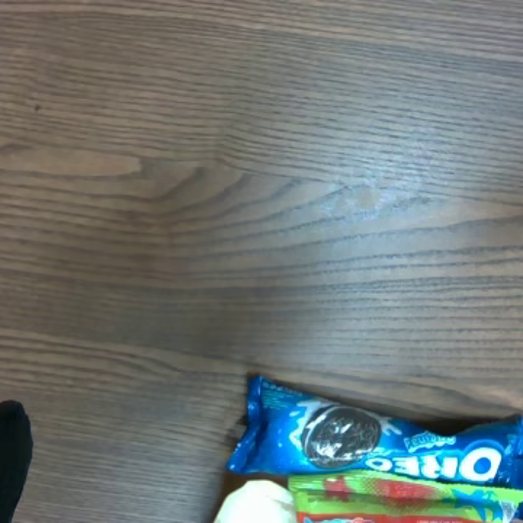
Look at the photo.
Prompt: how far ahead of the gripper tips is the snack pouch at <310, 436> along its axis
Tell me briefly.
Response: Still 136 mm.

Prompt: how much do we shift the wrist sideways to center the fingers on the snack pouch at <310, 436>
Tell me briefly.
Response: Close to 23 mm right.

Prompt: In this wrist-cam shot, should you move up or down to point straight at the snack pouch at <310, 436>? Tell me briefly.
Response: In the picture, down.

